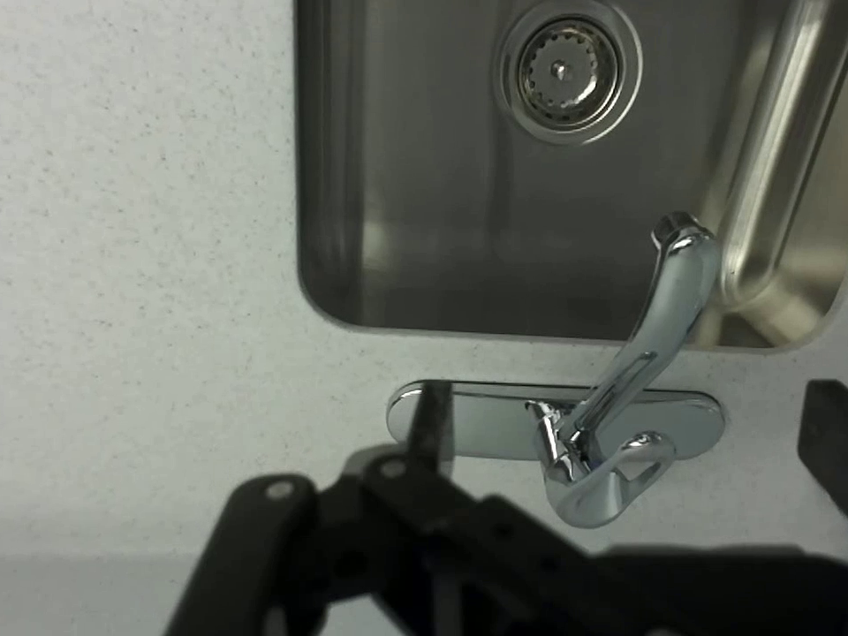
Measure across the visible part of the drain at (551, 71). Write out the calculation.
True span: about 11.8 cm
Edge pixels: (497, 71), (640, 71)
Span in the image = 640 - 497 = 143 px
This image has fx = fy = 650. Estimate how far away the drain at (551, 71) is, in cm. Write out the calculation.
Depth = focal length * true span / span in the image = 650 * 11.8 / 143 = 53.6 cm
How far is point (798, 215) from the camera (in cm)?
54.7
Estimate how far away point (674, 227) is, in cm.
27.6
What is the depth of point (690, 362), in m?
0.48
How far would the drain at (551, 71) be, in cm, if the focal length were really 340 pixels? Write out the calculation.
Depth = focal length * true span / span in the image = 340 * 11.8 / 143 = 28.1 cm
